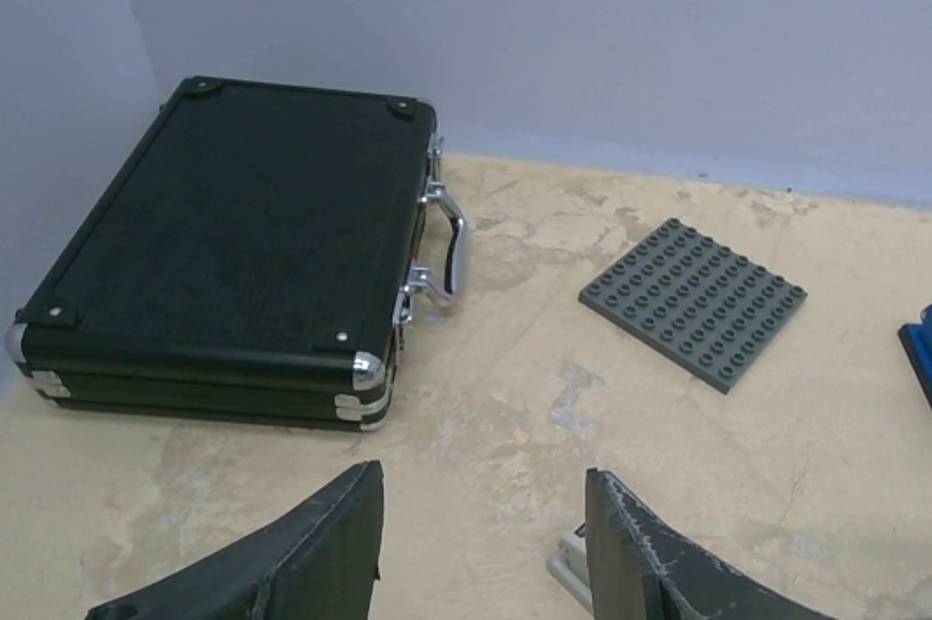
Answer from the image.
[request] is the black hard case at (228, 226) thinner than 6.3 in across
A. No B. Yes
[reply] A. No
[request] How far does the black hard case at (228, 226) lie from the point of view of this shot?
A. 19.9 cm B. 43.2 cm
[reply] B. 43.2 cm
